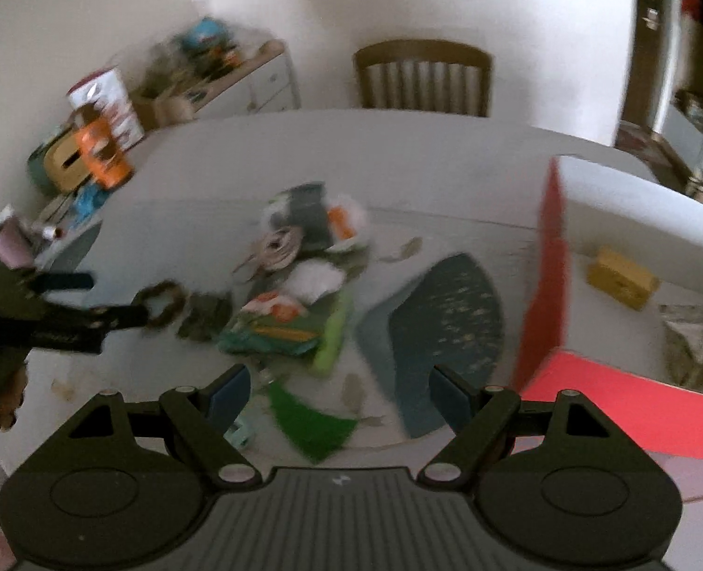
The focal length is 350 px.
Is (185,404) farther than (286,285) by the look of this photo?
No

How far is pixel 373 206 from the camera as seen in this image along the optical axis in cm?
40.1

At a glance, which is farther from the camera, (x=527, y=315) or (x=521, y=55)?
(x=521, y=55)

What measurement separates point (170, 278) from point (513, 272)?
1.224 ft

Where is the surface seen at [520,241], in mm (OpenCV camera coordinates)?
(179, -47, 339)

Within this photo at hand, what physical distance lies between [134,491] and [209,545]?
0.018 metres

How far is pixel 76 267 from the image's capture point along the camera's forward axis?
42.0 cm

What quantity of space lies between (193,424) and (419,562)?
0.181 ft

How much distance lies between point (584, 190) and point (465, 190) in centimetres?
16.1

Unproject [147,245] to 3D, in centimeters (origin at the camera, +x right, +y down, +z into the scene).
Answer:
(-28.0, -5.6, 41.9)

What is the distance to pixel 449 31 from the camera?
2.963 ft

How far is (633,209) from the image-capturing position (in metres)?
0.249

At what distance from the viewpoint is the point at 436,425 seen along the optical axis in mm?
234

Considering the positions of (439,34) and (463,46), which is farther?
(439,34)

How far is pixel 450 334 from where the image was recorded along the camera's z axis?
281 millimetres

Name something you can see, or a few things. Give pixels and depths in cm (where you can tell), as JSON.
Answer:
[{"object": "crumpled wrapper", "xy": [688, 344]}, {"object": "box", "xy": [542, 273]}, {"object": "hair tie", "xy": [162, 302]}, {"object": "yellow block", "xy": [622, 278], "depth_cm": 25.6}, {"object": "green scrap", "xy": [313, 426], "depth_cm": 24.2}]

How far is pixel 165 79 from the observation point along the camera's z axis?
2.722 feet

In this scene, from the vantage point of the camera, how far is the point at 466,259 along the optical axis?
0.332 m
